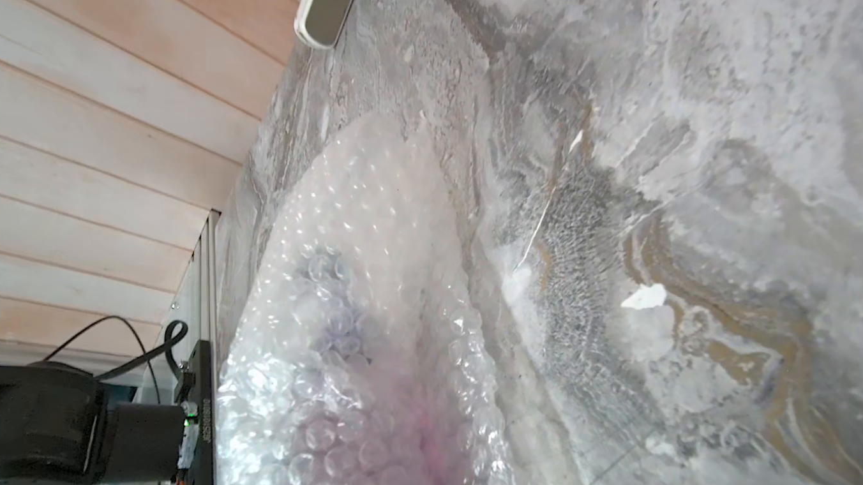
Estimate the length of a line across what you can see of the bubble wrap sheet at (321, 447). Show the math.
Physical size ~ 9.4 cm
Edges: (220, 476), (494, 398)
Apparent size = sqrt((494 - 220)**2 + (476 - 398)**2) = 285 px
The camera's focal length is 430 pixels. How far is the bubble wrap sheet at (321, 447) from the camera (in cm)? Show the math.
Depth = focal length * physical size / apparent size = 430 * 9.4 / 285 = 14.2 cm
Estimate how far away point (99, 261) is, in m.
0.569
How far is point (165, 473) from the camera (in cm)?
35.5
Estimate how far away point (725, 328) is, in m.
0.107
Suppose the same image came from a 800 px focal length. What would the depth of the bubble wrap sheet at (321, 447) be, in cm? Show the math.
Depth = focal length * physical size / apparent size = 800 * 9.4 / 285 = 26.4 cm
